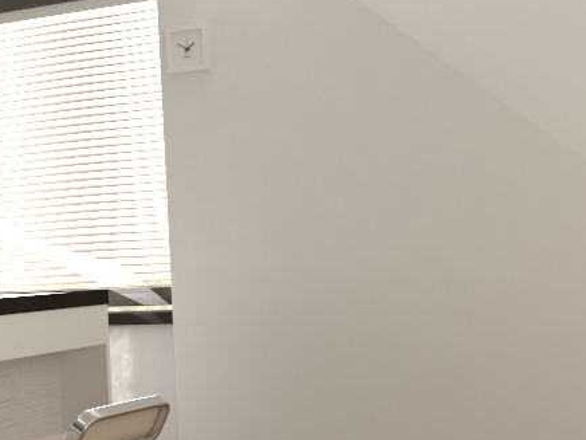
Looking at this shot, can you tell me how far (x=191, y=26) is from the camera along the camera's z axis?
469 centimetres

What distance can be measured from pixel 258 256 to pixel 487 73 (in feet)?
3.60

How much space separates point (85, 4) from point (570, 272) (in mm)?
2432

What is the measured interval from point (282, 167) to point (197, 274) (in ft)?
1.80

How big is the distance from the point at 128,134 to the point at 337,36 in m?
1.15

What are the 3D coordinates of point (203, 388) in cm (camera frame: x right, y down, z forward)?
(-36, 67, 468)

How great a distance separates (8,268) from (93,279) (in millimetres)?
454

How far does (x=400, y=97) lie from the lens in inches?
173

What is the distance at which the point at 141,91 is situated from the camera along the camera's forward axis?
5.14m

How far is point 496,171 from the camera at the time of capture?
426 centimetres

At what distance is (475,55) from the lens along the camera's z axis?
429cm

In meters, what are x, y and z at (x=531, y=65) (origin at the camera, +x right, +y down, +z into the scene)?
(0.82, -0.53, 4.22)

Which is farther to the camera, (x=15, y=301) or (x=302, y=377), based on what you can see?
(x=302, y=377)

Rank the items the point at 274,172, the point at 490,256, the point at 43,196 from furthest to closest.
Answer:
the point at 43,196 > the point at 274,172 > the point at 490,256

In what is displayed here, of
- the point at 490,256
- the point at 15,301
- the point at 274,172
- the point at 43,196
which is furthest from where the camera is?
the point at 43,196

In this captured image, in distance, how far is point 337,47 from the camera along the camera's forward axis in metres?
4.49

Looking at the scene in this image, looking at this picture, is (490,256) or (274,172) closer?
(490,256)

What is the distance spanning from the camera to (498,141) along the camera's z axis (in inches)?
168

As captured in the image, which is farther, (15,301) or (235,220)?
(235,220)

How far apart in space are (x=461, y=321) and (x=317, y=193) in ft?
2.37

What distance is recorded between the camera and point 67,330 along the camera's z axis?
400cm

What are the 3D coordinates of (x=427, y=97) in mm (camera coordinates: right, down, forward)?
(480, -440, 4358)

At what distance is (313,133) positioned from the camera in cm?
452
